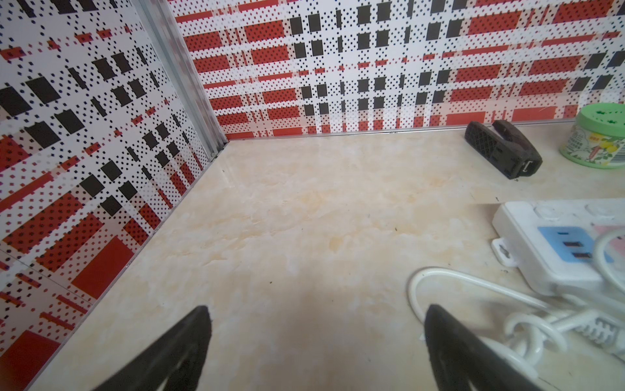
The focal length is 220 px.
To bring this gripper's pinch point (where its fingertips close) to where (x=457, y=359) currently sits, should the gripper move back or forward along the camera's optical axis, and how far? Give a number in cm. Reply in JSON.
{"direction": "back", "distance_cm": 2.1}

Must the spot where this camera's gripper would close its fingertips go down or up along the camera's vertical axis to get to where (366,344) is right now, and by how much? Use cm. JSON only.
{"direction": "down", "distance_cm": 6.2}

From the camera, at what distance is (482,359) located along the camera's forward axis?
0.213 feet

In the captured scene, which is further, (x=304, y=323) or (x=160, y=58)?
(x=160, y=58)

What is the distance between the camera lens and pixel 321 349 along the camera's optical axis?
17.8 cm

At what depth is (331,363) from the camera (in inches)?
6.70

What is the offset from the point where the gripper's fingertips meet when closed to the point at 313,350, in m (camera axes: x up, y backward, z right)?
(-0.069, -0.084, -0.002)

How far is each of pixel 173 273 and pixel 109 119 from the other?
22.9cm

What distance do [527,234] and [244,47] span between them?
0.465 m

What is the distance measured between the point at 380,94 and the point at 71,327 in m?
0.557

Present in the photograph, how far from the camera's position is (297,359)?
0.574 ft

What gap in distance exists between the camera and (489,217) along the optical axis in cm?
24.7

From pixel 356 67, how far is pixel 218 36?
251mm

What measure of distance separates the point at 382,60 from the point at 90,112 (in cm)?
43.9

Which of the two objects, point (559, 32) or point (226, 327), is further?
point (559, 32)

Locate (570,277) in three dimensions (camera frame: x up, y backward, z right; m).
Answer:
(-0.060, -0.167, 0.192)

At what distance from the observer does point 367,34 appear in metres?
0.365

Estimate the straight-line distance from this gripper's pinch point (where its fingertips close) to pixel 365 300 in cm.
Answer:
12.2

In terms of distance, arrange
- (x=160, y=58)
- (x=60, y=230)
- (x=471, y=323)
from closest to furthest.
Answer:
(x=471, y=323), (x=60, y=230), (x=160, y=58)

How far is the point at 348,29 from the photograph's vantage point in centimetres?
36.3

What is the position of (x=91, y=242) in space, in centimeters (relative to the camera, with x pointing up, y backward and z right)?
(-6.0, -28.5, -29.4)

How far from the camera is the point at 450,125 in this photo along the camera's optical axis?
446 millimetres

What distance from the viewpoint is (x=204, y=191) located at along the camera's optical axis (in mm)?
354

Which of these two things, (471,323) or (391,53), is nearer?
(471,323)

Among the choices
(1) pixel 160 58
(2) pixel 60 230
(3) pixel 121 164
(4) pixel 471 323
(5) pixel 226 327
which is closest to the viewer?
(4) pixel 471 323

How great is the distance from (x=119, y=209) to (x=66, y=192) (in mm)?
64

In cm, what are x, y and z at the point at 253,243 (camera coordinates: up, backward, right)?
(-5.8, -26.5, -7.7)
